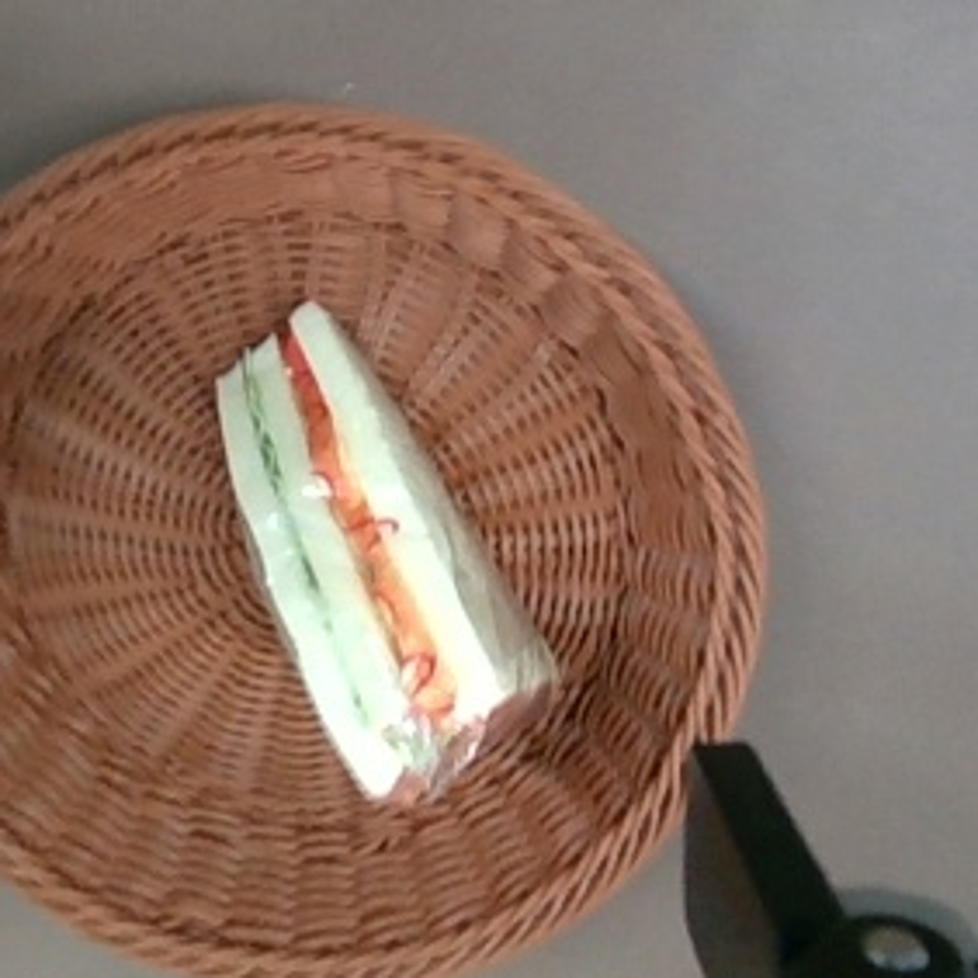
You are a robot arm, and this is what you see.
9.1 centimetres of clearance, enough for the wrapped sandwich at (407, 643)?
yes
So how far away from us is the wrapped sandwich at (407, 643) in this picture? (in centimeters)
36.2
